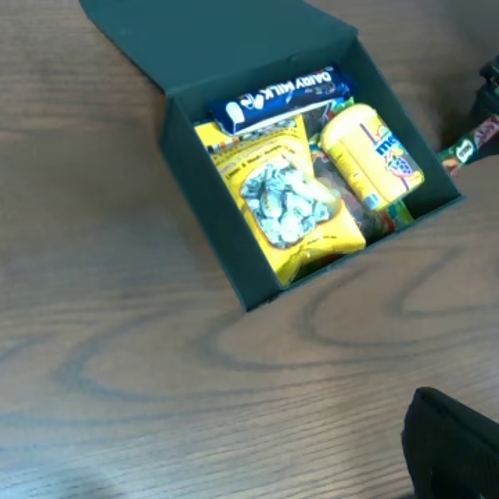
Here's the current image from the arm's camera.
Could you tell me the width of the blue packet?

3.3 cm

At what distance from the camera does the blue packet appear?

40.1 cm

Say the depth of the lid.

46.7 cm

